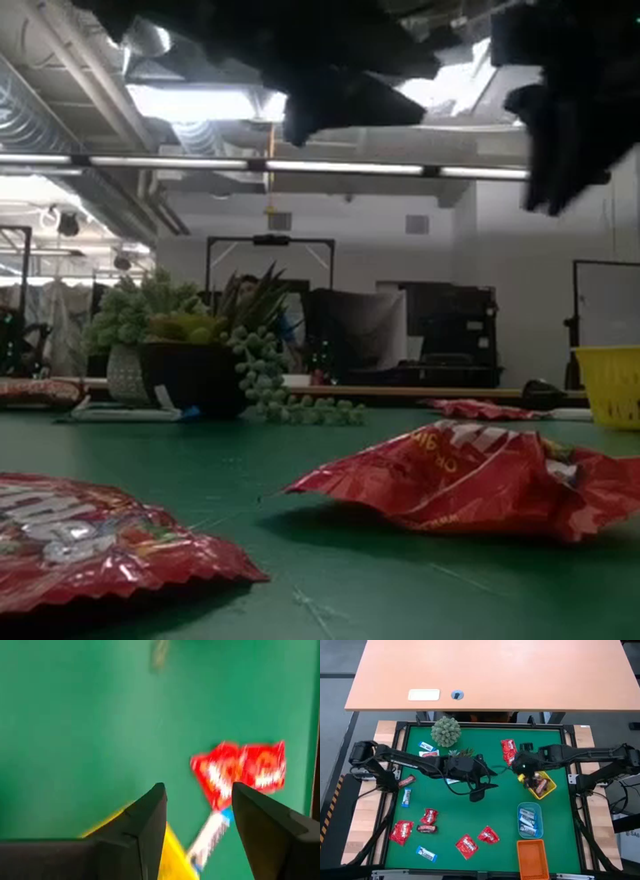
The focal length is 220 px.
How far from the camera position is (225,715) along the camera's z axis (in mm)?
289

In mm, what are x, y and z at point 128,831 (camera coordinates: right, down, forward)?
(-9, 20, 62)

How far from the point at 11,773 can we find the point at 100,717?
0.343 ft

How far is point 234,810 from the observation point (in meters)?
0.099

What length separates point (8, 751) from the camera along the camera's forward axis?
225 mm

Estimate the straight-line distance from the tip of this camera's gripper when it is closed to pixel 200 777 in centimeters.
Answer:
17.2

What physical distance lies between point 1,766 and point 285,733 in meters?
0.364

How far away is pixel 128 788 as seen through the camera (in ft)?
0.842

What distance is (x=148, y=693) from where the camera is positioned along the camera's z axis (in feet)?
0.855

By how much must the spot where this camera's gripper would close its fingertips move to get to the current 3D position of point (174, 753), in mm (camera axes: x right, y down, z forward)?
(-1, -26, 163)

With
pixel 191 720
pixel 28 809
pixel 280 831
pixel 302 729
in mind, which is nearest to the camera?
pixel 280 831

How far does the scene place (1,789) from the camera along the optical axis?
0.224 m

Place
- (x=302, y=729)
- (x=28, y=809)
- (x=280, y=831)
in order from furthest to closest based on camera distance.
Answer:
(x=302, y=729), (x=28, y=809), (x=280, y=831)

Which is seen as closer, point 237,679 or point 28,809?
point 28,809

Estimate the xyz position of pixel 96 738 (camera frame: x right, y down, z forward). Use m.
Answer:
(-0.070, -0.023, 0.246)

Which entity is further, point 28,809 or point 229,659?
point 229,659

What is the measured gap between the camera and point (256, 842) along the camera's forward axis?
7.8 centimetres

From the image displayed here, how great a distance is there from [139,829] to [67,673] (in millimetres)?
226

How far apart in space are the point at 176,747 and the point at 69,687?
13.7 cm

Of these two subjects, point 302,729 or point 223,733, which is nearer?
point 223,733

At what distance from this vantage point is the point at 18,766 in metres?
0.228

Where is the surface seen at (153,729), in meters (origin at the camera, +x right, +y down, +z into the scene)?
(-0.007, -0.037, 0.263)

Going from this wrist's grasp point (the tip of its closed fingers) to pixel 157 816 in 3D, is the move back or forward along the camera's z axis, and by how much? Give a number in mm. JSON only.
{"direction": "back", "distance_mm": 29}

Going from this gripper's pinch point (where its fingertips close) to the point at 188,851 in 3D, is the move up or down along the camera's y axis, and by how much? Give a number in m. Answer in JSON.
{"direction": "down", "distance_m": 0.100}

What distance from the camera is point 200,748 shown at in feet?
0.919

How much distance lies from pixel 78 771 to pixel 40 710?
0.237 ft

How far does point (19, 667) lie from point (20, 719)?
0.052m
